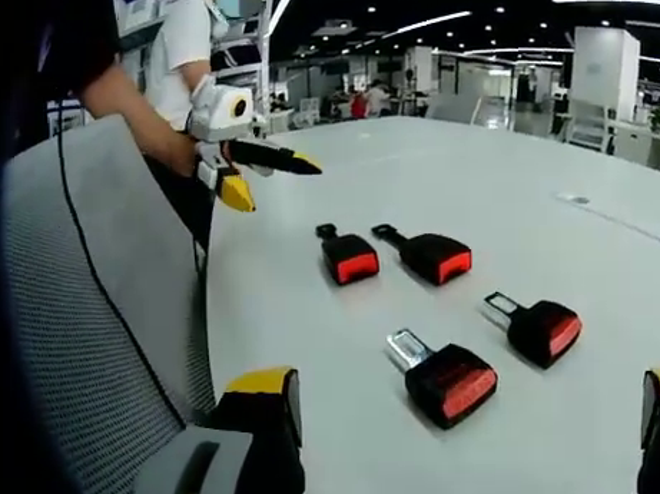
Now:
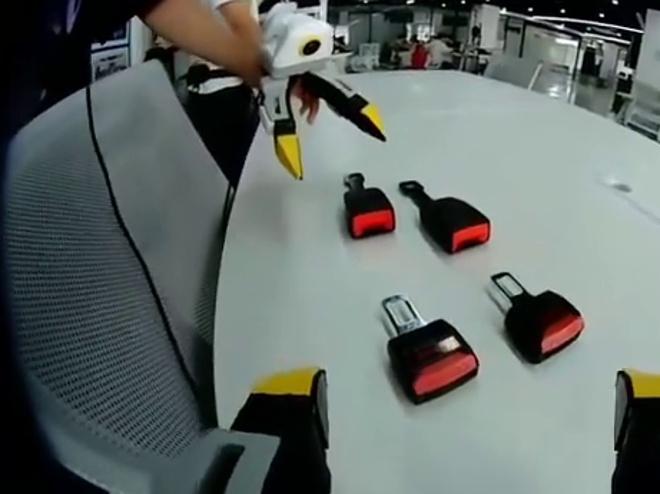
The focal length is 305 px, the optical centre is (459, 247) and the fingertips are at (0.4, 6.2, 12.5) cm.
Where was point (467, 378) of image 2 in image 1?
[489, 394]
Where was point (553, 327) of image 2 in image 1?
[555, 331]
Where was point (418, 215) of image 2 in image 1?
[398, 254]
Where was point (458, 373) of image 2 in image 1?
[481, 390]
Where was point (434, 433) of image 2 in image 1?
[467, 453]
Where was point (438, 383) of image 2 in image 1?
[464, 403]
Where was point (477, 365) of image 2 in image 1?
[496, 379]
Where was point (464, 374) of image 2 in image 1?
[487, 390]
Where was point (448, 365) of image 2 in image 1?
[471, 384]
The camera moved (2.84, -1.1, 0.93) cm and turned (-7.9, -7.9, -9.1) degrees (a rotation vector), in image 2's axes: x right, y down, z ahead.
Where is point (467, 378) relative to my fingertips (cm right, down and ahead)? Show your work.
Same point in image 1: (489, 394)
Lens distortion: significant, but it mostly cancels in the depth
Corrected for the turn = (489, 394) rotated by (7.9, 7.9, 9.1) degrees = (510, 353)
Parallax in x = 510 − 467 = 43 px
Pixels from centre = 510 − 459 = 51 px
Depth = (focal length × move right − pixels from centre × move ahead) / parallax = (305 × 2.84 − 51 × 0.93) / 43 = (866.2 − 47.43) / 43 = 818.77 / 43 = 19.0 cm
Right of the camera ≈ 0.5 cm
Down from the camera ≈ 8.8 cm
Offset = (right, down, depth) − fingertips = (0.5, 8.8, 19.0) − (0.4, 6.2, 12.5) = (0.1, 2.6, 6.5) cm
If I closed now, would that point be between the fingertips? no
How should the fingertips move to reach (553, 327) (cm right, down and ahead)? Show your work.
Same point in image 1: (555, 331)
Lens distortion: small
Corrected for the turn = (555, 331) rotated by (7.9, 7.9, 9.1) degrees = (588, 308)
Parallax in x = 588 − 553 = 35 px
Pixels from centre = 588 − 459 = 129 px
Depth = (focal length × move right − pixels from centre × move ahead) / parallax = (305 × 2.84 − 129 × 0.93) / 35 = (866.2 − 119.97) / 35 = 746.23 / 35 = 21.3 cm
Right of the camera ≈ 6.9 cm
Down from the camera ≈ 5.9 cm
Offset = (right, down, depth) − fingertips = (6.9, 5.9, 21.3) − (0.4, 6.2, 12.5) = (6.5, -0.3, 8.8) cm
If I closed now, would that point be between the fingertips? no
